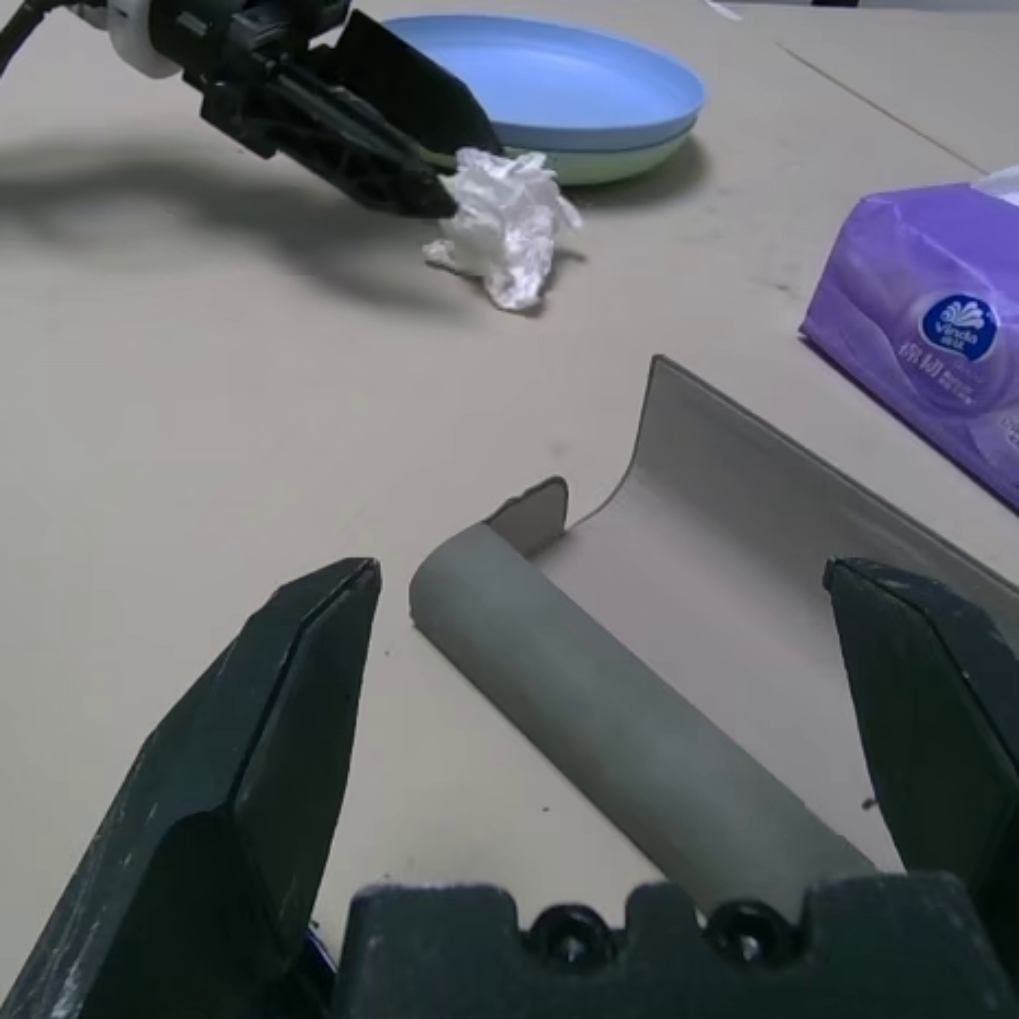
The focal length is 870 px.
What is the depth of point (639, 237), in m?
0.389
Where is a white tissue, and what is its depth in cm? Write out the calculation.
Position in the image: (512, 208)
Endpoints: (473, 275), (538, 154)
Size in the image = √((538 − 473)² + (275 − 154)²) = 137 px
Real size ≈ 5.4 cm
Depth = focal length × real size / size in the image = 870 × 5.4 / 137 = 34.3 cm
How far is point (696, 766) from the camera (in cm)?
17.0
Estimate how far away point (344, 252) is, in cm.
34.0
